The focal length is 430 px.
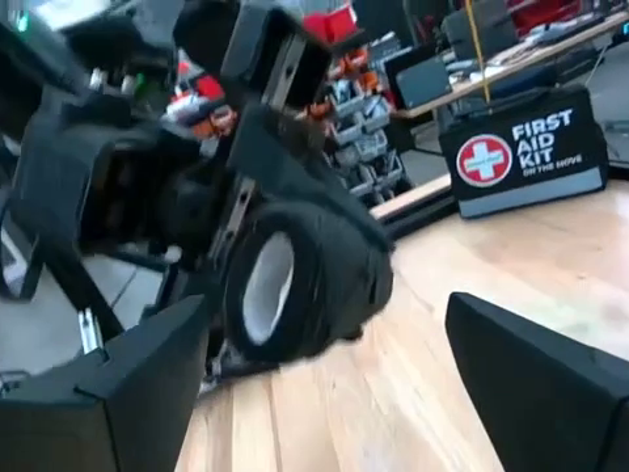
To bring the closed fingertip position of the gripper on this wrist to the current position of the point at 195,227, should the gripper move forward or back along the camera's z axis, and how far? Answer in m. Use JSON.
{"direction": "forward", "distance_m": 0.082}

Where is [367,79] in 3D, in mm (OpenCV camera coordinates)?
(260, -781, 2135)

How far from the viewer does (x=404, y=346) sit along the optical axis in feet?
1.397

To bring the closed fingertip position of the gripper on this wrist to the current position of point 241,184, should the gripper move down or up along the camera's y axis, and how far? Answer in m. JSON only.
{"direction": "up", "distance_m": 0.043}

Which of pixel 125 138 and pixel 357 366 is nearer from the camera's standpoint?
pixel 125 138

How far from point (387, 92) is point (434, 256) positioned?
1824 millimetres

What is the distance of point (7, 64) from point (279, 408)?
357 mm

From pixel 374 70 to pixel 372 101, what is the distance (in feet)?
0.538

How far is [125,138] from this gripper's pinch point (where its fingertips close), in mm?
108

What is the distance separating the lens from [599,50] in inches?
147.39

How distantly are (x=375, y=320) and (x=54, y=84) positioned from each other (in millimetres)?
394

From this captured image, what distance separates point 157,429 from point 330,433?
0.320m

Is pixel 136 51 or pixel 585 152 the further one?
pixel 585 152

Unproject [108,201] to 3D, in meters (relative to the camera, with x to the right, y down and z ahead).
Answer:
(-0.081, -0.014, 0.161)

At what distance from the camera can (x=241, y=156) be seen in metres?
0.171

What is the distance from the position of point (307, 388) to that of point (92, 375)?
1.280 ft

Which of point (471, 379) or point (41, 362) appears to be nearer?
point (471, 379)

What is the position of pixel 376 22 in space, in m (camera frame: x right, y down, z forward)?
(0.658, -2.283, 4.590)

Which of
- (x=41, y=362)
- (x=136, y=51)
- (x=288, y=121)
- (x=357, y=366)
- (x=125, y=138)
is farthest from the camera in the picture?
(x=41, y=362)

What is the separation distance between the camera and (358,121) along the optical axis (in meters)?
2.149

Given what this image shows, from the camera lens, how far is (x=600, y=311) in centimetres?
37.0

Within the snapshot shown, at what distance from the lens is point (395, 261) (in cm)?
59.9

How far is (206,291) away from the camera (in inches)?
7.48

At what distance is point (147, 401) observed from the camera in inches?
2.73

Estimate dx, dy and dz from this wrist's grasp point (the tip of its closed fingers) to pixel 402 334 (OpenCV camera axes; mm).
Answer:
(88, 83, 335)

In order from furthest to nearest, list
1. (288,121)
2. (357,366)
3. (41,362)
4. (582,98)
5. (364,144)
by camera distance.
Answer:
(41,362)
(364,144)
(582,98)
(357,366)
(288,121)

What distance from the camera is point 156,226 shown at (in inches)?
7.44
